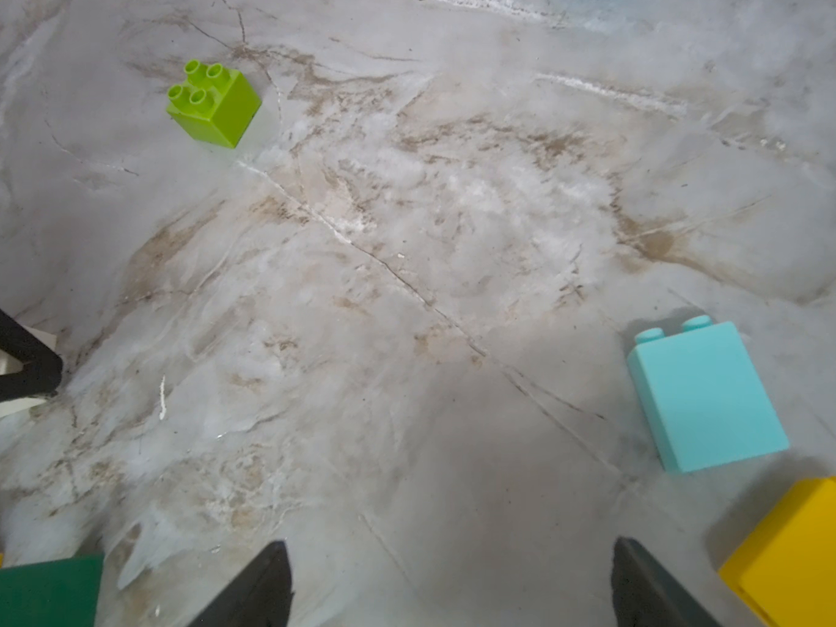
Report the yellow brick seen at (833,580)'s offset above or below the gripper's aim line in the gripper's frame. 1.6 centimeters down
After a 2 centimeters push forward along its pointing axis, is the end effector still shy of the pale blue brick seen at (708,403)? yes
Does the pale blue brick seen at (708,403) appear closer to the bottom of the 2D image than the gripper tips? no
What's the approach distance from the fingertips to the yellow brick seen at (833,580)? ~0.7 centimeters
